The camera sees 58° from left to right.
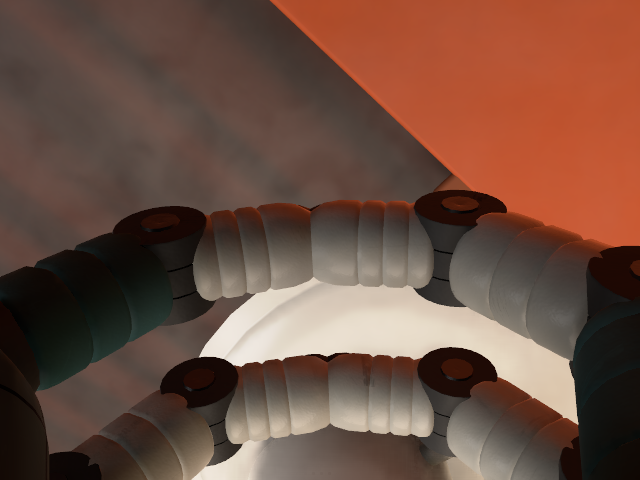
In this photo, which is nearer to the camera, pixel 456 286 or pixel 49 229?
pixel 456 286

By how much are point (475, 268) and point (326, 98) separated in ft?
0.51

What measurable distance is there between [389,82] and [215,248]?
4.87 inches

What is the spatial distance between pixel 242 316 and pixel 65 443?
0.426 feet

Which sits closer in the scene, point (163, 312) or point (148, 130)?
point (163, 312)

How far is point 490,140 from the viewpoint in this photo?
0.695 feet

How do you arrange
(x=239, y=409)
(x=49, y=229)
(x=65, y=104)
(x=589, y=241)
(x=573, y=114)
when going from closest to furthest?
1. (x=589, y=241)
2. (x=239, y=409)
3. (x=573, y=114)
4. (x=65, y=104)
5. (x=49, y=229)

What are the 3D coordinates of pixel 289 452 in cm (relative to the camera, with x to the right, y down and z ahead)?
(-1.4, 9.8, 26.9)

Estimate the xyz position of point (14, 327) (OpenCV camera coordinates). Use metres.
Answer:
(-0.042, 0.012, 0.079)

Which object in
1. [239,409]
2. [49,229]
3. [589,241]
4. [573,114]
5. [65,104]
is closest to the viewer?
[589,241]

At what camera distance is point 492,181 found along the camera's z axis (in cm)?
21.9

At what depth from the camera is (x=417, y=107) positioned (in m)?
0.21

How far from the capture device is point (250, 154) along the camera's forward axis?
0.797 ft

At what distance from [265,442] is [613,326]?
0.25m

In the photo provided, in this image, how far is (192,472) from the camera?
4.40 inches

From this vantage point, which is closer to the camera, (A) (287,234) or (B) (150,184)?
(A) (287,234)

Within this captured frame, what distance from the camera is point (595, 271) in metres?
0.08

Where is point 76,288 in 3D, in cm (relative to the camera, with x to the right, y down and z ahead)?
(-3.6, 0.7, 8.6)

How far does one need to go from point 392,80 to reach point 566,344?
13.8 centimetres

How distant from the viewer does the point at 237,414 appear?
4.61 inches

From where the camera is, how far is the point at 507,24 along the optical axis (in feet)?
0.64

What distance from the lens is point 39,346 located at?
0.08 metres

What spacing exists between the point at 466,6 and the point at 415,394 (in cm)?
13.4
